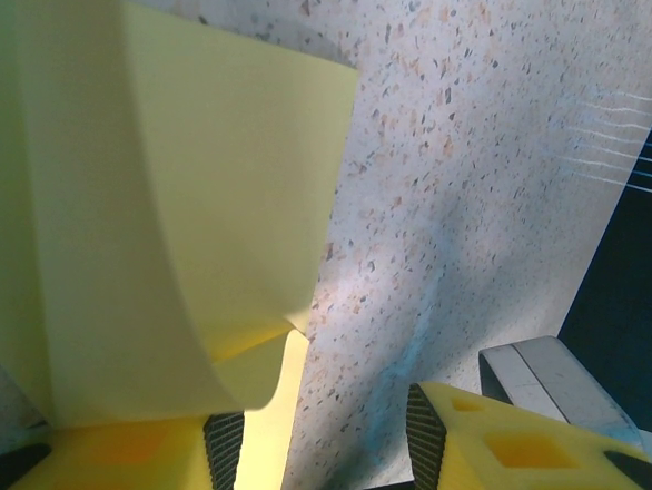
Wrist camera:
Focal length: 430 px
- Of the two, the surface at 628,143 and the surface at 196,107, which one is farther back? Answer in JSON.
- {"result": "surface at 628,143"}
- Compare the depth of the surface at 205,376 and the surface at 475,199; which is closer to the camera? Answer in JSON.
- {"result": "surface at 205,376"}
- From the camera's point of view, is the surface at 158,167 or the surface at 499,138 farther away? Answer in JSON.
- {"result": "surface at 499,138"}
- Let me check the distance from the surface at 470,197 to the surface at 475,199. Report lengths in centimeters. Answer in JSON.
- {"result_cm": 0.6}
